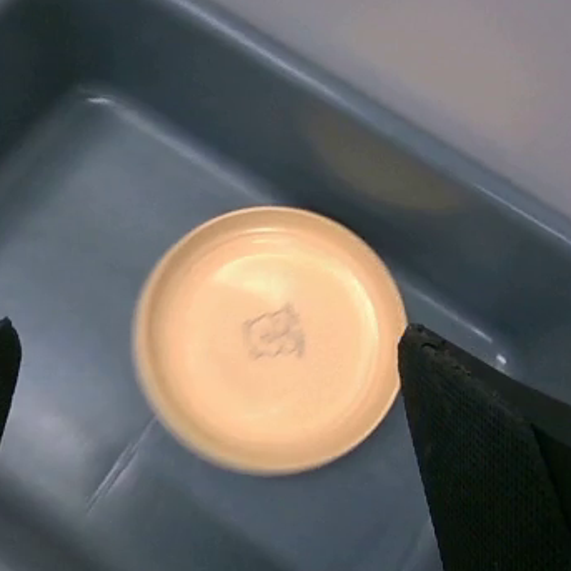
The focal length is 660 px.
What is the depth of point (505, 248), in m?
0.45
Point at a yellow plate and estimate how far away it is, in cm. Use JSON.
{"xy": [272, 318], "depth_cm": 50.5}
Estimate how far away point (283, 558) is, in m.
0.46
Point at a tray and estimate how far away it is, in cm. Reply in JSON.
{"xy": [87, 114], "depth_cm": 56.2}
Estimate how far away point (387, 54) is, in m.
0.39
